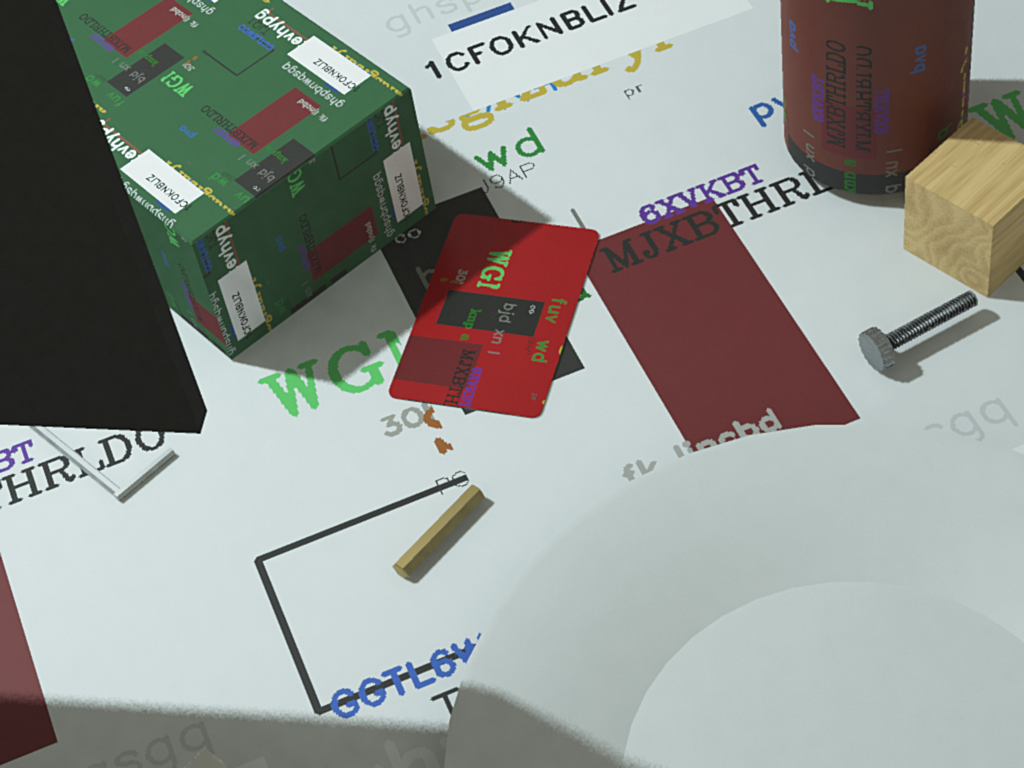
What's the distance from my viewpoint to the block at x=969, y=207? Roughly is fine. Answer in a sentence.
I'd estimate 71 cm.

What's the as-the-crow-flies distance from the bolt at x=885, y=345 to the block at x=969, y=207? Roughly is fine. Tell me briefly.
About 5 cm.

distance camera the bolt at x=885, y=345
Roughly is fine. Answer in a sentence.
I'd estimate 70 cm.

